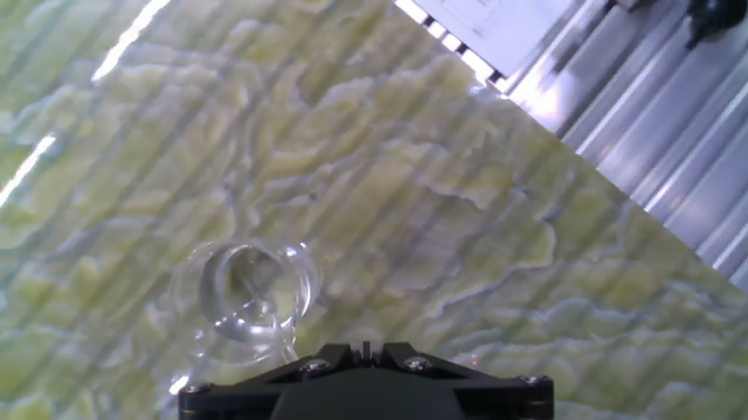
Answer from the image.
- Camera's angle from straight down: 3 deg
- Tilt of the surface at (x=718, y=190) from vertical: 88 deg
